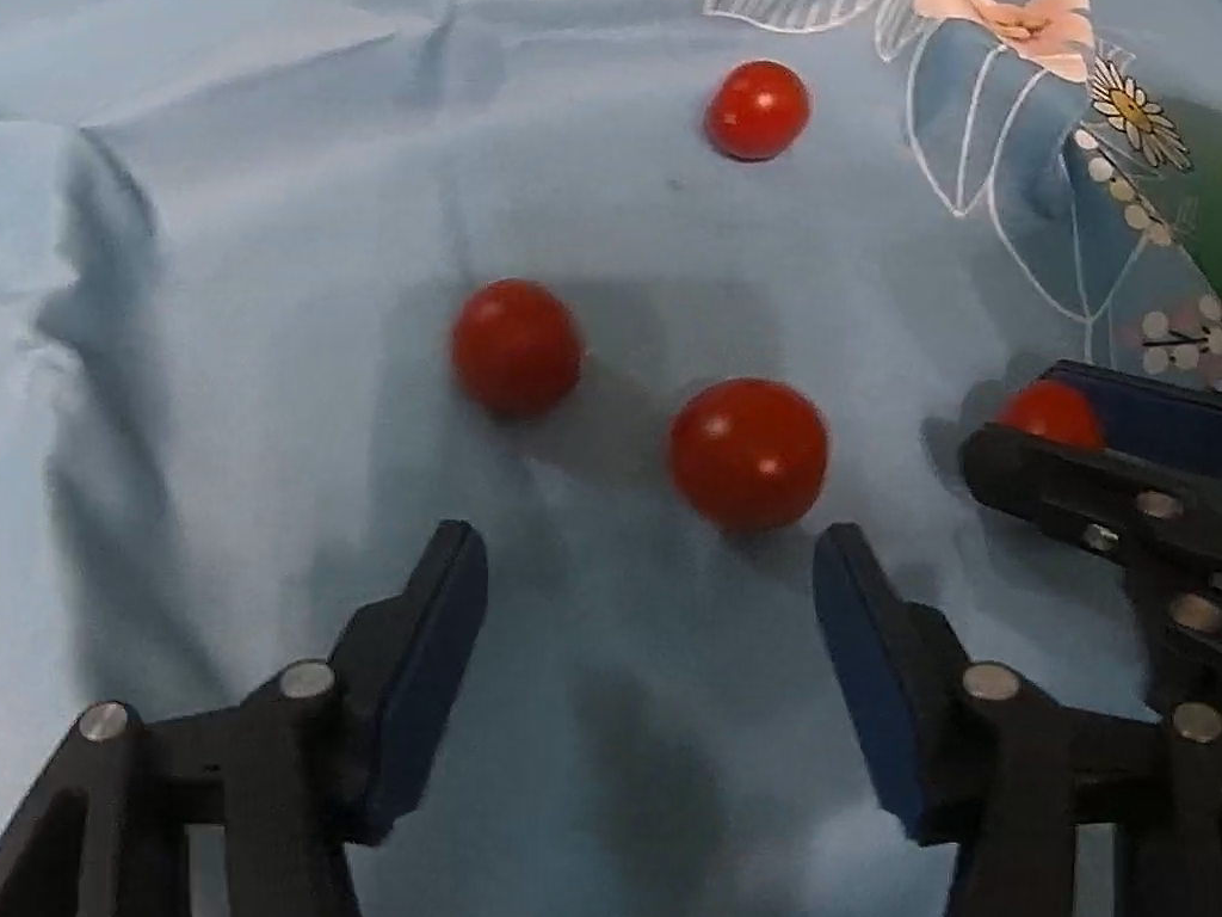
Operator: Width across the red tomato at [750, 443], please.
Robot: Around 1.2 inches.
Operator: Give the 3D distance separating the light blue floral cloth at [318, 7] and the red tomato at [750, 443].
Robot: Around 6.5 inches.
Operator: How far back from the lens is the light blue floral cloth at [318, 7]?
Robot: Around 6.8 inches.
